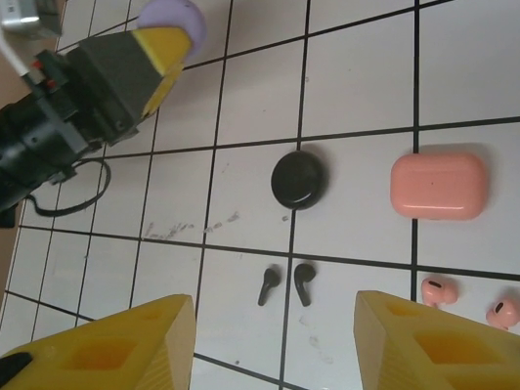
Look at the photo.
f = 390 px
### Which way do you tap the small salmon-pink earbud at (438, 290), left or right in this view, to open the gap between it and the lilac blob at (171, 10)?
Right.

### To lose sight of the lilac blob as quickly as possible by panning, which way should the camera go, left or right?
Right.

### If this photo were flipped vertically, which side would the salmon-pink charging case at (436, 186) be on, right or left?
Right.

